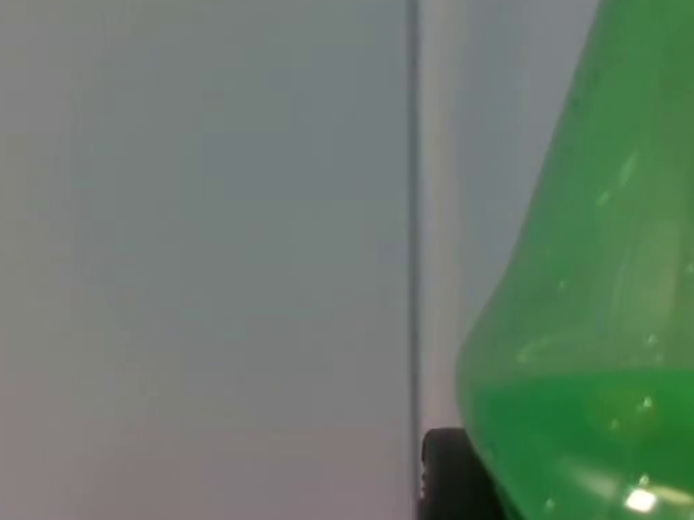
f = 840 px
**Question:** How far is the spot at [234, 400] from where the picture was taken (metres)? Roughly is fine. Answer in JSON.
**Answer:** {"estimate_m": 0.26}

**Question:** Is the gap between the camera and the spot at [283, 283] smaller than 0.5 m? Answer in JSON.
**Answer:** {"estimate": true}

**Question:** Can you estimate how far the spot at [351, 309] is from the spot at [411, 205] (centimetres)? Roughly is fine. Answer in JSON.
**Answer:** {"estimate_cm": 4}

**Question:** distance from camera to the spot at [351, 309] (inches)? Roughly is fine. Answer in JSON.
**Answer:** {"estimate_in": 10}

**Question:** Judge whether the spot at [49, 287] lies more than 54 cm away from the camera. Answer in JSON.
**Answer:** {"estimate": false}

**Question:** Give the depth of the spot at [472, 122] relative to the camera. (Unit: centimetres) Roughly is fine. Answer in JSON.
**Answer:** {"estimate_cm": 26}

